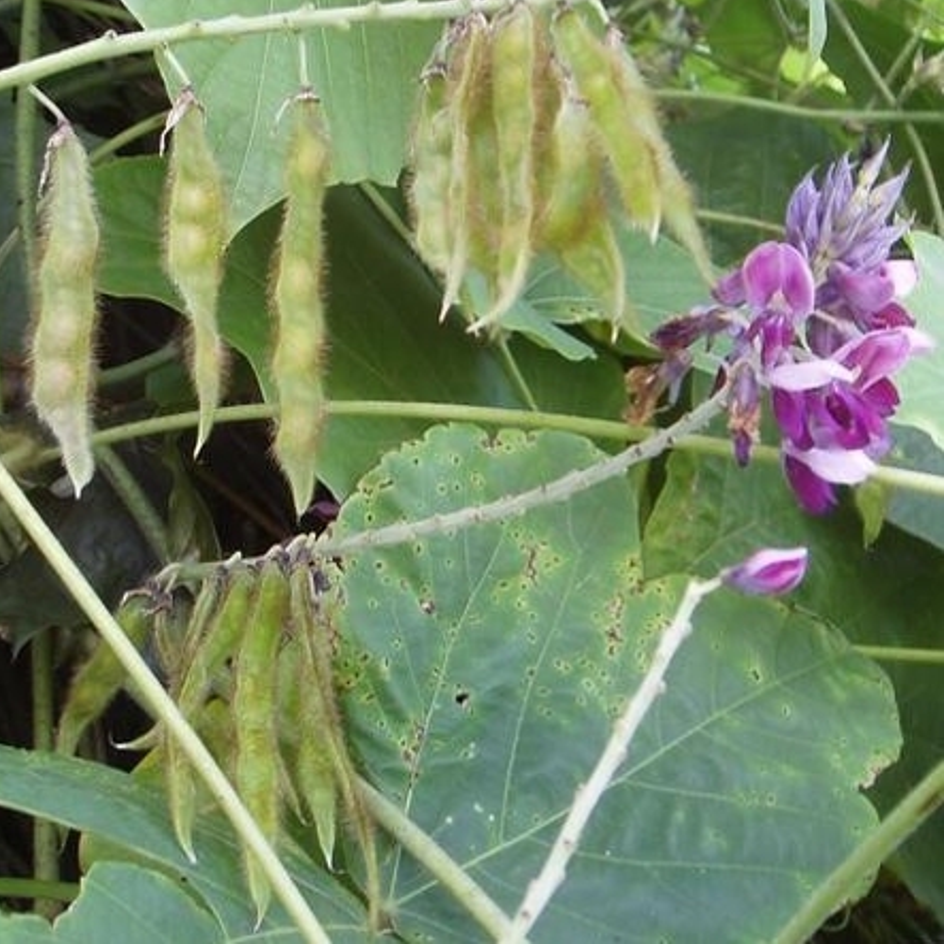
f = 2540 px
the flower cluster located at (810, 331) depth (from camera): 464 millimetres
range offset pixel (576, 702) behind the fuzzy brown pod located at (64, 305): 67 millimetres
closer to camera (pixel (601, 512) vs the hairy seed pod located at (301, 301)): the hairy seed pod located at (301, 301)
the hairy vine stem located at (222, 26) depth from viewpoint: 388 millimetres
nearer the camera, pixel (454, 702) or pixel (56, 376): pixel (56, 376)
the fuzzy brown pod located at (64, 305) → the hairy seed pod located at (301, 301) length: 40 millimetres
